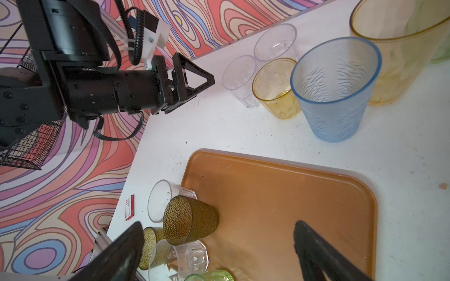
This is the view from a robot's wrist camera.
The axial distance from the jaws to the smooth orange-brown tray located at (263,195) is 164 millimeters.
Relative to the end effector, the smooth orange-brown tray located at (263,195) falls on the right.
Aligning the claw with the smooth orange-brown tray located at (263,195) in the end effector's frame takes 94 millimeters right and 141 millimeters down.
